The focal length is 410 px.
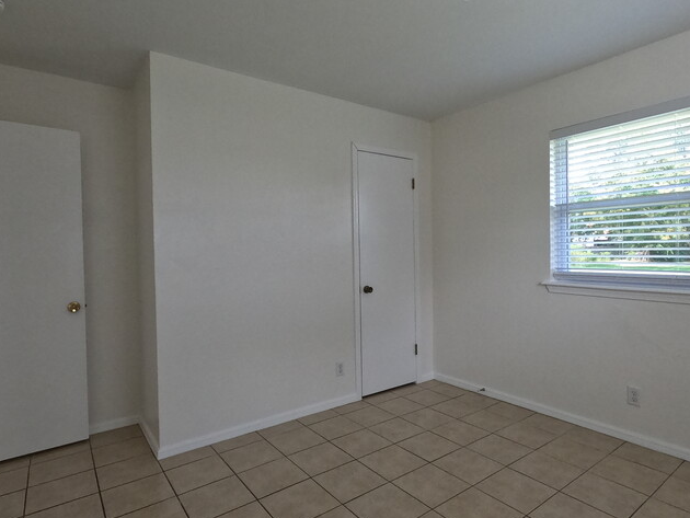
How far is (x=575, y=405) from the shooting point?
115 inches

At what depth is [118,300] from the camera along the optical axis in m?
3.25

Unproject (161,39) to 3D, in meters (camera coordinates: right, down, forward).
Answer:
(-1.10, -1.32, 2.51)

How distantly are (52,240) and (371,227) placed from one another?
2.38 metres

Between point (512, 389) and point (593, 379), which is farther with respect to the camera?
point (512, 389)

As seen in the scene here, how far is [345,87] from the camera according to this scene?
321 cm

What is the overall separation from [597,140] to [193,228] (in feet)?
9.50

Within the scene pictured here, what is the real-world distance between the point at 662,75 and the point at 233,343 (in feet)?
10.9

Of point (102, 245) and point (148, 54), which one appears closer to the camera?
point (148, 54)

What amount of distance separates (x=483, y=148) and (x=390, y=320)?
1.78 metres

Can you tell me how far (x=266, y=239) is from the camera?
10.2ft

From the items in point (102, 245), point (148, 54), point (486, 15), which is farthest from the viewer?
point (102, 245)

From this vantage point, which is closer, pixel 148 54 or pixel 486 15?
pixel 486 15

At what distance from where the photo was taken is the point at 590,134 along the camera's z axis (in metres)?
2.81

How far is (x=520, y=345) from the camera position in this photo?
10.8 feet

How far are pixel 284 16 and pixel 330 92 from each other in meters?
1.09

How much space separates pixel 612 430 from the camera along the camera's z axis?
270 centimetres

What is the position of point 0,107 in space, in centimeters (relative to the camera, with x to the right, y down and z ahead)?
(-229, -101, 286)

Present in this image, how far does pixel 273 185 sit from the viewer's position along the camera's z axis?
314cm

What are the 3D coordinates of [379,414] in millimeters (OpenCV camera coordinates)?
(288, 1259, 3273)

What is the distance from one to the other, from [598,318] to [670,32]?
6.05 ft

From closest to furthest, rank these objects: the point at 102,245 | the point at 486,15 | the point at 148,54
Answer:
the point at 486,15, the point at 148,54, the point at 102,245

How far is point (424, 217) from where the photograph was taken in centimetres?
405
